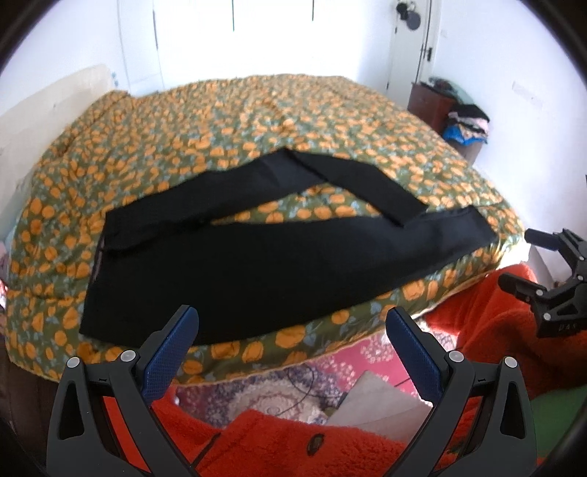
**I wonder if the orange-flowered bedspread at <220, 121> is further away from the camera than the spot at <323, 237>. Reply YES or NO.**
YES

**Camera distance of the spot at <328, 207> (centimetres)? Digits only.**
47.1

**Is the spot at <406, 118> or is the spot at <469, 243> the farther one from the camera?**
spot at <406, 118>

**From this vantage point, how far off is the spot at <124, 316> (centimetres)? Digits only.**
29.8

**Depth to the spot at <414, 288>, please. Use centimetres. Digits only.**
32.6

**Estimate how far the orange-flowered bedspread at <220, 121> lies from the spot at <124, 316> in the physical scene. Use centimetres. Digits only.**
79.3

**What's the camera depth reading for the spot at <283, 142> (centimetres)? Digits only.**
65.3

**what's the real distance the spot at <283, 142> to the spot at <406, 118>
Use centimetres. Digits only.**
69.3

